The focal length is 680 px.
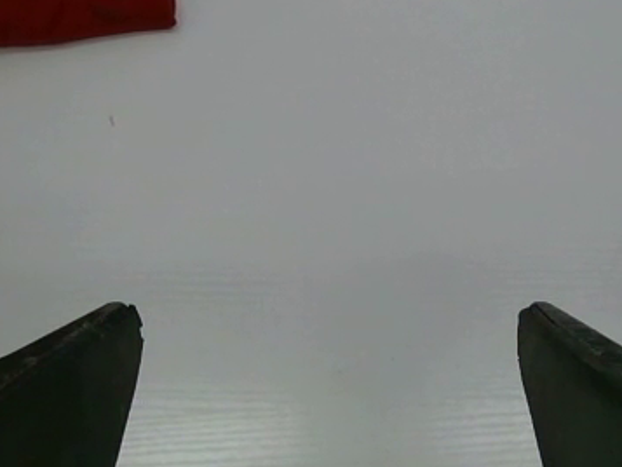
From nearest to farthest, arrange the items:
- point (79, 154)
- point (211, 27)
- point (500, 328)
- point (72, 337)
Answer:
point (72, 337)
point (500, 328)
point (79, 154)
point (211, 27)

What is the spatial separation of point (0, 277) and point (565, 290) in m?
0.31

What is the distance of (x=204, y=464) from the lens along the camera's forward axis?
1.112 feet

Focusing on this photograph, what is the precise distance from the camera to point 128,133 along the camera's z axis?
408 mm

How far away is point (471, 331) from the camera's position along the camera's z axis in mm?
367

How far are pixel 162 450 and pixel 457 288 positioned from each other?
17.6 cm

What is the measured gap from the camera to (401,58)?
1.421 feet

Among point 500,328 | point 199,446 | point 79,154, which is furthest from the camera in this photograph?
point 79,154

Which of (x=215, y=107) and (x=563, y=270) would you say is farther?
(x=215, y=107)

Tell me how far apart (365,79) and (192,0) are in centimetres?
12.4

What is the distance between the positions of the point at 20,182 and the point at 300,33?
0.19m

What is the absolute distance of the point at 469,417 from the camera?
0.35m

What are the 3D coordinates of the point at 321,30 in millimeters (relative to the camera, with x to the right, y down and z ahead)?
(7, -130, 439)

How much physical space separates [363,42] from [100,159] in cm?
17.8

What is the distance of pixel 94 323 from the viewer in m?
0.13

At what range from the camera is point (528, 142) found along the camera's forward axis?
41.3cm

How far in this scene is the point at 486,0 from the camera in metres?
0.45

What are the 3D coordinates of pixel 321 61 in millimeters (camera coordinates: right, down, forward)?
(7, -108, 430)

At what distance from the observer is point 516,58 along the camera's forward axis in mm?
435

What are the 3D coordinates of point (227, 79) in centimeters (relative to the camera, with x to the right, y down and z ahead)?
(-5.1, -9.5, 42.4)

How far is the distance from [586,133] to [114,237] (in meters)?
0.29

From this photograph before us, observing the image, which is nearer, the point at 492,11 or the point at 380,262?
the point at 380,262

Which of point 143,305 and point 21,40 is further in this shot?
point 21,40
